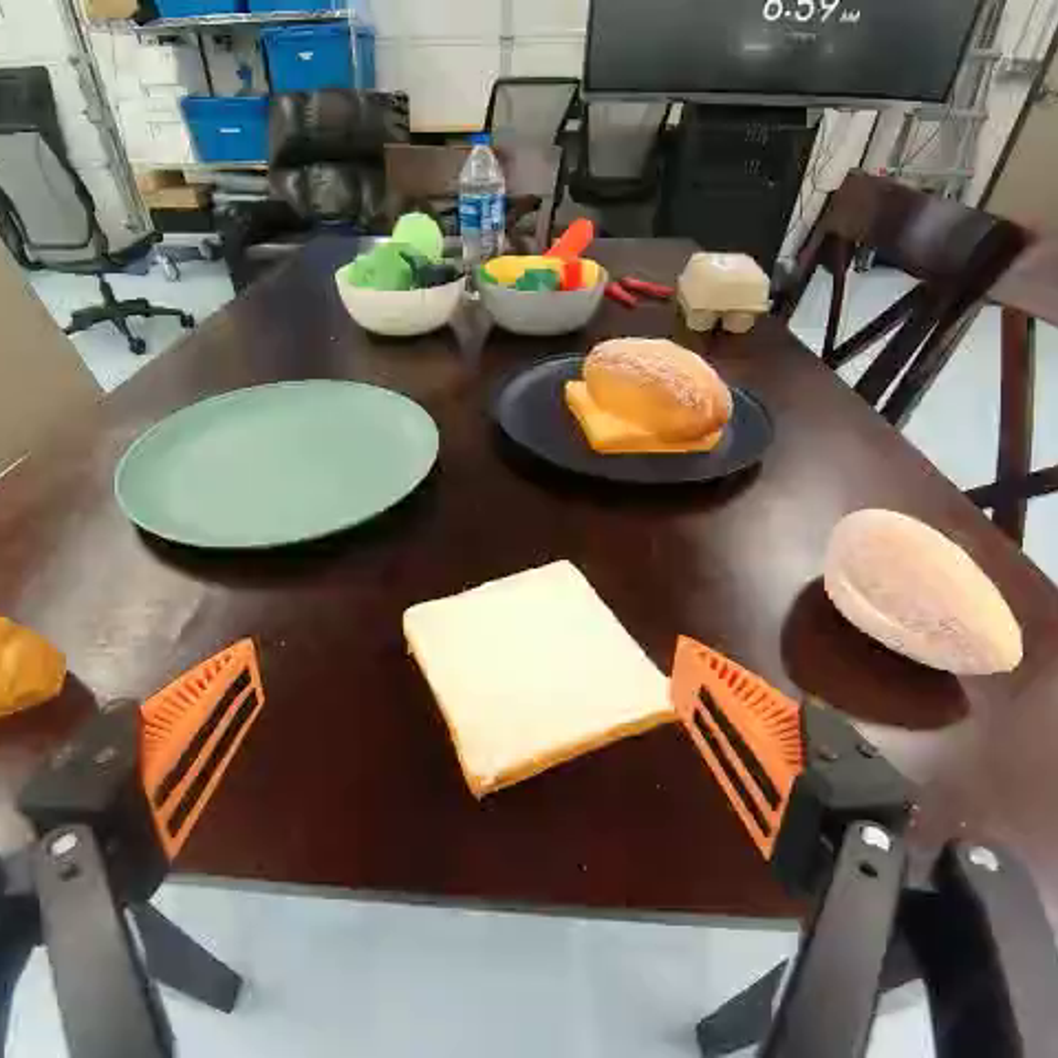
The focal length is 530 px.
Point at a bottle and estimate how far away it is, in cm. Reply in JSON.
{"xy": [481, 201], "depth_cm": 70.1}
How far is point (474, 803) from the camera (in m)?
0.237
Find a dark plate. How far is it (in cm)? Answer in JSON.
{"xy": [748, 439], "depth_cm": 45.5}
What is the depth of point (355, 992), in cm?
71.8
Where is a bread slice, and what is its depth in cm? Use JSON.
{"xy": [538, 668], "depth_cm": 26.9}
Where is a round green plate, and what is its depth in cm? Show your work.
Location: (276, 463)
Edge pixels: (116, 492), (437, 439)
Size in pixels = √((437 - 116)² + (492 - 439)²) = 325 px
Actual size ≈ 25.3 cm
Depth = focal length × actual size / size in pixels = 530 × 25.3 / 325 = 41.3 cm
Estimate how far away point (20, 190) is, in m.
2.063
